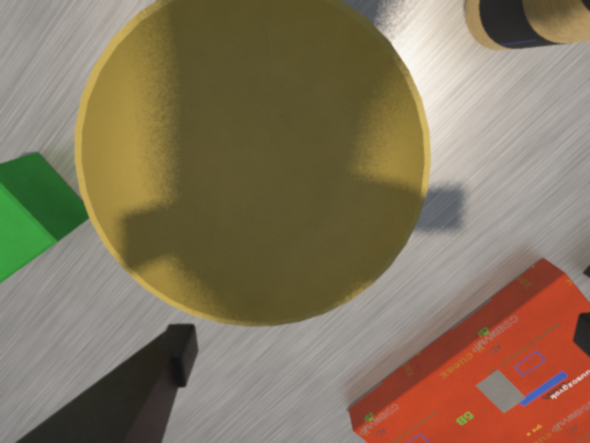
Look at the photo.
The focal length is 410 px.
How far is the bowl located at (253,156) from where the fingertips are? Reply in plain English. I'd put it at 13.4 cm.
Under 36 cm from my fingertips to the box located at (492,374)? Yes.
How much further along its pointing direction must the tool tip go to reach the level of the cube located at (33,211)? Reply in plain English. Still 8.3 cm.
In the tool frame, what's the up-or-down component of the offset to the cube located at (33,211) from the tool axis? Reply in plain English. That's 0.9 cm up, gripper frame.
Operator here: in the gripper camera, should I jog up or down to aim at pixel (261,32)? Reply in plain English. Shift up.
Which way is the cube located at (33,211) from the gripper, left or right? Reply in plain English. left
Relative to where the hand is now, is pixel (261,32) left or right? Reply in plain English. Left for pixel (261,32).
